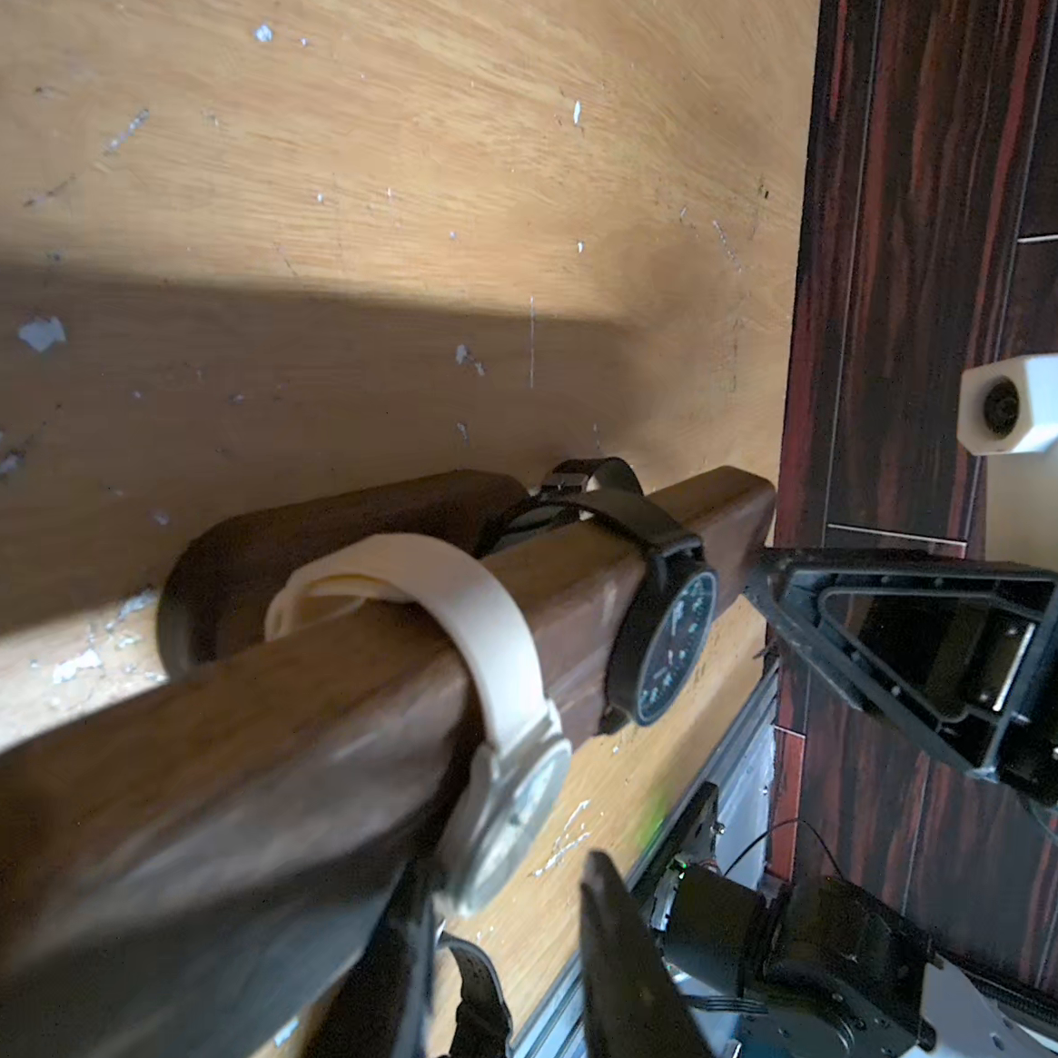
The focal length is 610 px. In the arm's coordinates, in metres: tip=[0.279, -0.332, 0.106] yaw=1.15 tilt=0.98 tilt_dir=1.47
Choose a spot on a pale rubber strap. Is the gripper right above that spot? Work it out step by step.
Pale rubber strap: at (507, 702)
Where the gripper would land: (498, 881)
Gap right in the image ≈ 0.003 m
Gap up in the image ≈ 0.028 m
Image right, in the arm's axes = (cos(yaw), sin(yaw)) = (cos(1.15), sin(1.15)) = (0.408, 0.913)
Image up, in the arm's axes = (-sin(yaw), cos(yaw)) = (-0.913, 0.408)
Move = gap right × image right + gap up × image up = 0.003 × (0.408, 0.913) + 0.028 × (-0.913, 0.408) = (-0.024, 0.014) m
Goal = tip + move = (0.279, -0.332) + (-0.024, 0.014) = (0.255, -0.318) m
Distance to move = √((-0.024)² + 0.014²) = 0.028 m
Lined up (within 0.02 m)? 0.028 ≥ 0.02, so no
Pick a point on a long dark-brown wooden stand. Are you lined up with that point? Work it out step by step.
Long dark-brown wooden stand: at (265, 739)
Where the gripper would land: (498, 881)
Gap right in the image ≈ -0.033 m
Gap up in the image ≈ 0.035 m
Image right, in the arm's axes = (cos(yaw), sin(yaw)) = (cos(1.15), sin(1.15)) = (0.408, 0.913)
Image up, in the arm's axes = (-sin(yaw), cos(yaw)) = (-0.913, 0.408)
Move = gap right × image right + gap up × image up = -0.033 × (0.408, 0.913) + 0.035 × (-0.913, 0.408) = (-0.045, -0.016) m
Goal = tip + move = (0.279, -0.332) + (-0.045, -0.016) = (0.234, -0.348) m
Distance to move = √((-0.045)² + (-0.016)²) = 0.048 m
Lined up (within 0.02 m)? 0.048 ≥ 0.02, so no
